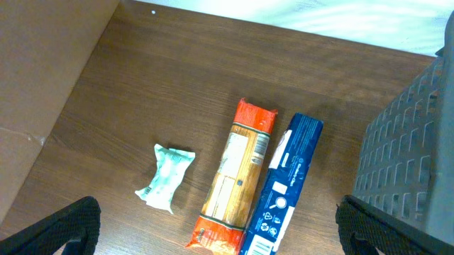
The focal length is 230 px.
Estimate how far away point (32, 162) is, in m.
0.509
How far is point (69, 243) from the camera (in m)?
0.068
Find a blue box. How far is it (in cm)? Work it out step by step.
Location: (292, 156)
Edge pixels: (265, 182), (299, 194)
Span in the image = sqrt((299 - 265)^2 + (194 - 182)^2) = 36 px
Actual span: about 5.9 cm
Distance = focal length * actual span / span in the image = 230 * 5.9 / 36 = 37.7 cm
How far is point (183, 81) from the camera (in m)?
0.535
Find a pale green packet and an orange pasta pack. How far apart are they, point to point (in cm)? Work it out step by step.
Pale green packet: at (174, 159), depth: about 45.0 cm
Orange pasta pack: at (223, 218), depth: about 40.6 cm
Offset in the image plane: about 13.7 cm
Depth offset = 45.0 - 40.6 = 4.4 cm
Straight-line distance = sqrt(offset in the image plane^2 + depth offset^2) = sqrt(13.7^2 + 4.4^2) = 14.4 cm
